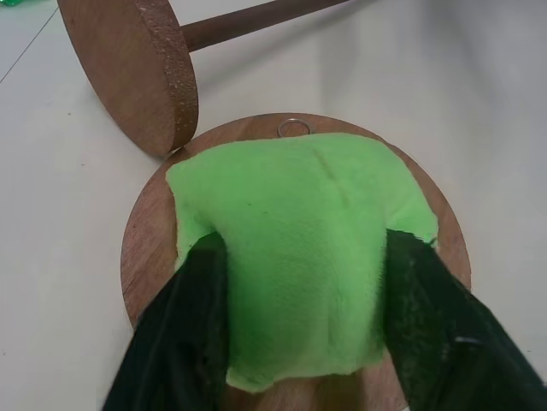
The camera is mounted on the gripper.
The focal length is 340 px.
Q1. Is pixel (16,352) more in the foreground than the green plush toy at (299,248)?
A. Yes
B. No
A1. B. No

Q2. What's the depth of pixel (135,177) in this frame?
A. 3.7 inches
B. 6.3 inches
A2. B. 6.3 inches

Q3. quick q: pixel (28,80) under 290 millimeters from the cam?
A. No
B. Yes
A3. B. Yes

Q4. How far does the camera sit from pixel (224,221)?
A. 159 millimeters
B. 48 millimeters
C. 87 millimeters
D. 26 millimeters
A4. C. 87 millimeters

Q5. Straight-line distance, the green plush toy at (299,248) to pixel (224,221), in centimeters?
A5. 2.3 centimeters.

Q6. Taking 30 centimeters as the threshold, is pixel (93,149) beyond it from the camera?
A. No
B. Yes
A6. A. No

